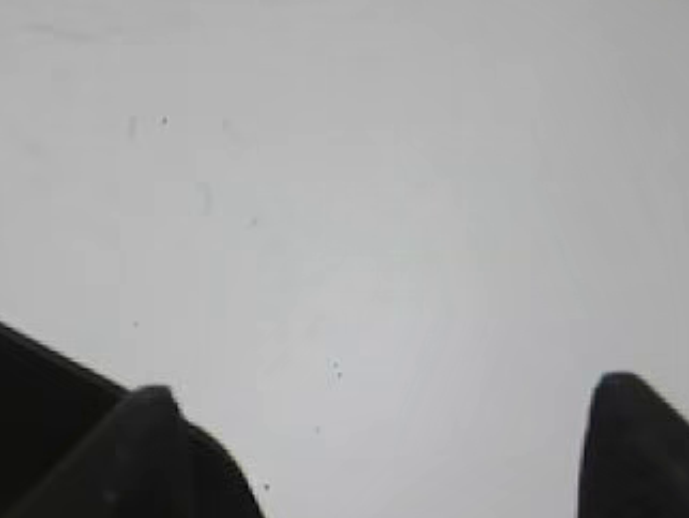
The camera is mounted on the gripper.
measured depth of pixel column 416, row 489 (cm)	33.7
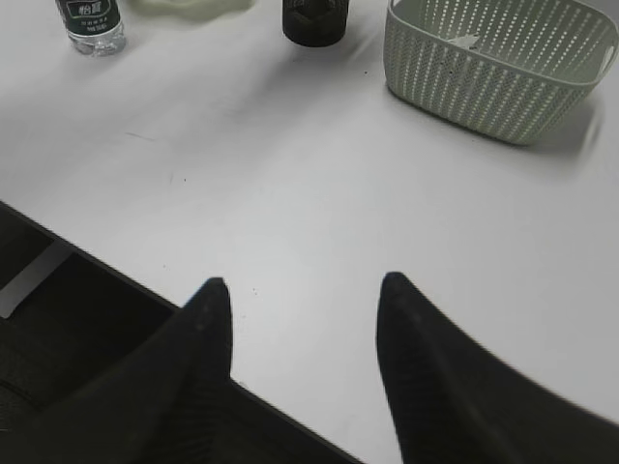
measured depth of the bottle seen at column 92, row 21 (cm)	48.3
